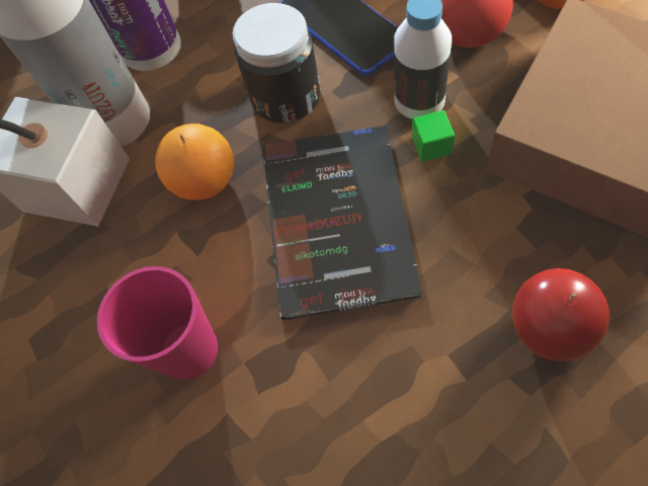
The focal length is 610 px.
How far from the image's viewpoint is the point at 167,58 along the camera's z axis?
66.9 cm

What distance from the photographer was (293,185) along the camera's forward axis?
0.576m

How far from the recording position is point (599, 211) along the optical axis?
1.740 feet

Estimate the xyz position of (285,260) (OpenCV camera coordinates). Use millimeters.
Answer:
(-34, 16, 543)

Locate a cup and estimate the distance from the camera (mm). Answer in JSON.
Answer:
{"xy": [157, 322], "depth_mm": 509}

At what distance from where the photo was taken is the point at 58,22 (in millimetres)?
493

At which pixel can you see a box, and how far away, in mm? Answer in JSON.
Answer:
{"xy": [623, 120], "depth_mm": 510}

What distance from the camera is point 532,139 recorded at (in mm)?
512

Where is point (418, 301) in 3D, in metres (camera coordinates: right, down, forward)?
(0.082, 0.050, 0.523)

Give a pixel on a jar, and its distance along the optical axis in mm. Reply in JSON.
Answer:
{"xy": [276, 62], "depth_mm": 543}

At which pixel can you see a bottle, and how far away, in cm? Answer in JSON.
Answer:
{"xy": [421, 60], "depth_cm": 53.2}

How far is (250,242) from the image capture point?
0.566 m

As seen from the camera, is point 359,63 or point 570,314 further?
point 359,63

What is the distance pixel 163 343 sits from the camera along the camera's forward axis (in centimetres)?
52.7

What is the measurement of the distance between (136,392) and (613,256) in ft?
1.393

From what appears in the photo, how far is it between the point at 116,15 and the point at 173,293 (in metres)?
0.298

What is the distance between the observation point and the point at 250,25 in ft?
1.820

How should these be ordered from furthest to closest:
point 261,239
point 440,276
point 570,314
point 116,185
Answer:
1. point 116,185
2. point 261,239
3. point 440,276
4. point 570,314

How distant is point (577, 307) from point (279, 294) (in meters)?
0.242

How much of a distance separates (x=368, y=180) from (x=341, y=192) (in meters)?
0.028

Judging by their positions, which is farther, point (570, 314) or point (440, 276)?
point (440, 276)
